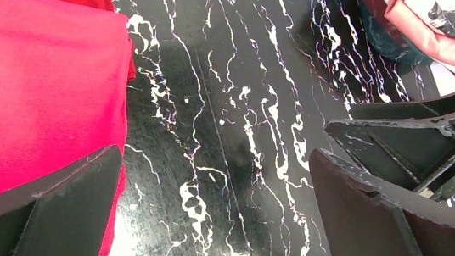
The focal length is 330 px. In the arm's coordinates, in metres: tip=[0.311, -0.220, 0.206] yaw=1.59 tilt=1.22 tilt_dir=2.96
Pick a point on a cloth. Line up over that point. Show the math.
Cloth: pixel (37, 63)
Going straight down, the gripper lands at: (115, 189)
Offset right in the picture: about -0.081 m
Offset up in the picture: about 0.091 m
Picture right, in the arm's axes = (cos(yaw), sin(yaw)) = (cos(1.59), sin(1.59)) = (-0.019, 1.000)
Picture up, in the arm's axes = (-sin(yaw), cos(yaw)) = (-1.000, -0.019)
Move = offset right * picture right + offset up * picture up = -0.081 * (-0.019, 1.000) + 0.091 * (-1.000, -0.019) = (-0.089, -0.083) m
Target = tip + move = (0.311, -0.220) + (-0.089, -0.083) = (0.222, -0.303) m
Distance to move = sqrt((-0.089)^2 + (-0.083)^2) = 0.122 m
Lined up before moving (within 0.02 m)? 0.122 >= 0.02, so no
